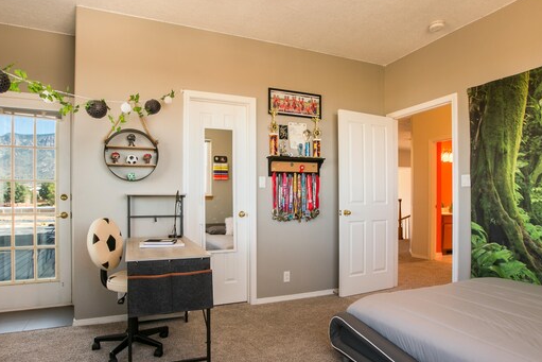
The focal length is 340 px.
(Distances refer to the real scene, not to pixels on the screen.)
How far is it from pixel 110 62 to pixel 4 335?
8.10ft

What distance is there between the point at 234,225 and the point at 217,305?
832 millimetres

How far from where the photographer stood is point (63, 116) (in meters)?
3.45

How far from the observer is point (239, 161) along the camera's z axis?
3.60 m

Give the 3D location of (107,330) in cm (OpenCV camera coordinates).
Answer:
(-138, 126, 277)

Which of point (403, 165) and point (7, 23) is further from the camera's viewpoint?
point (403, 165)

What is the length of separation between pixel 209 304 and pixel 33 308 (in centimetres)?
242

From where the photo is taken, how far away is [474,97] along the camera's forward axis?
3.29 meters

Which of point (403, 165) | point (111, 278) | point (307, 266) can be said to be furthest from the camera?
point (403, 165)

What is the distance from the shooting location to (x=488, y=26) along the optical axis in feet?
10.6

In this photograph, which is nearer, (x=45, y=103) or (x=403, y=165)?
(x=45, y=103)

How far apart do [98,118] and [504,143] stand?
3508mm

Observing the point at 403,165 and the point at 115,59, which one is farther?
the point at 403,165

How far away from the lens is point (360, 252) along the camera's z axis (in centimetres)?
393

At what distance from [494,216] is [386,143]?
1.49m

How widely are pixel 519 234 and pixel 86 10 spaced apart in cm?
419

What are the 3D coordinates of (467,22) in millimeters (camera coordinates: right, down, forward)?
(1861, -1496, 3399)

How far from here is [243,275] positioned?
3.56m

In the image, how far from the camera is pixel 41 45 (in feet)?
11.1

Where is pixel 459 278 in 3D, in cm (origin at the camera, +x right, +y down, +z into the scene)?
(184, 96, 335)

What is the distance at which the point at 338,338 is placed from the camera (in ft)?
7.56

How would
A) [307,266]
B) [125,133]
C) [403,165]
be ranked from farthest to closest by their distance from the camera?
[403,165] → [307,266] → [125,133]

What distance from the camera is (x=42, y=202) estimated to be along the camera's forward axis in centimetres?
338
